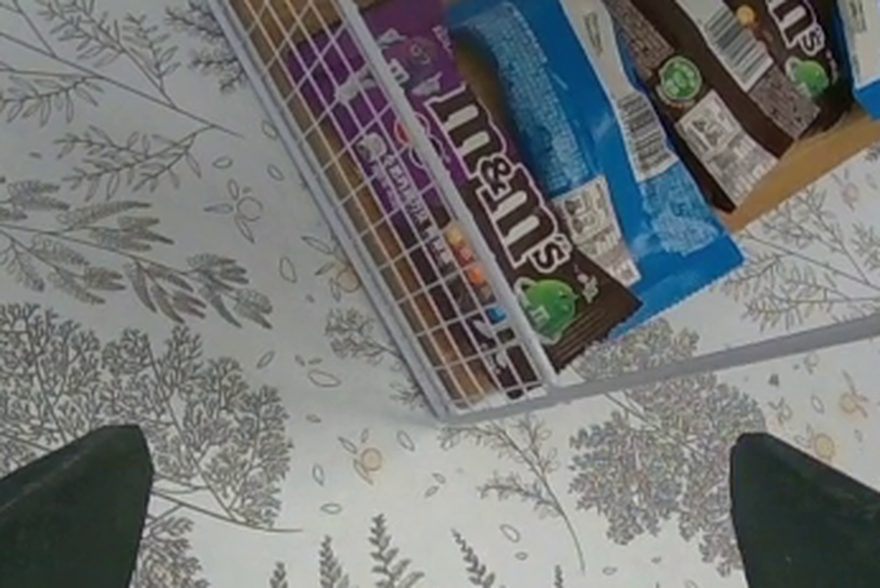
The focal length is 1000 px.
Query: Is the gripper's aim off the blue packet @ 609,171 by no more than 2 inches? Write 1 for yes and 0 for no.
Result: 0
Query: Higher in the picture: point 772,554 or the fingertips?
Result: The fingertips.
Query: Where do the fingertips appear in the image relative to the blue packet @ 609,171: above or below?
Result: Below.
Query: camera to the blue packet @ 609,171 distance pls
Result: 14.2 inches.
